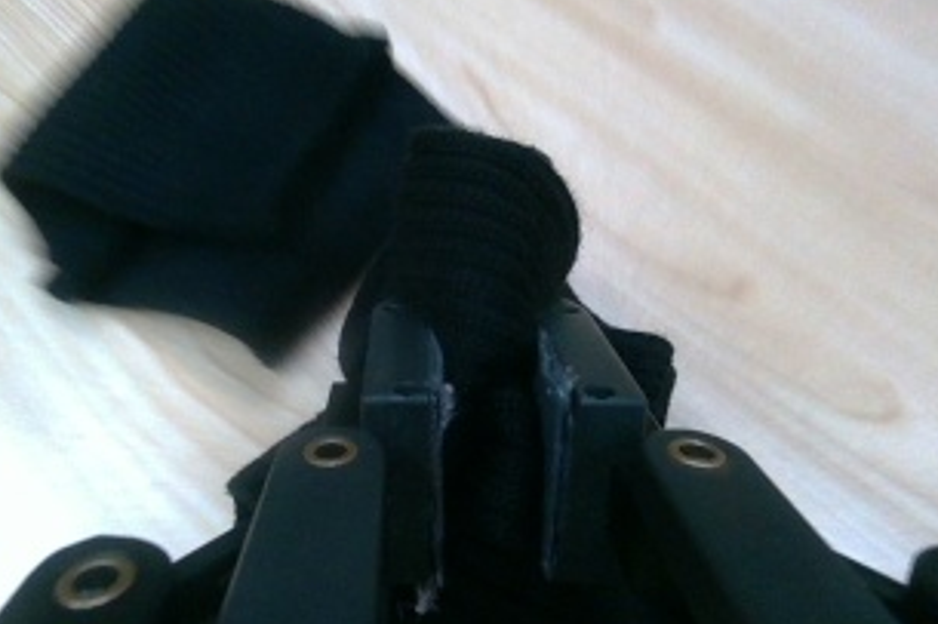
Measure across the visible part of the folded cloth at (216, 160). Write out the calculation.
Real size ≈ 8.7 cm
Opposite edges: (132, 305), (304, 10)
Size in pixels = √((304 - 132)² + (305 - 10)²) = 341 px
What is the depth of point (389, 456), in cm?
7.7
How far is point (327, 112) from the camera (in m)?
0.157
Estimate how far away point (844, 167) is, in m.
0.185
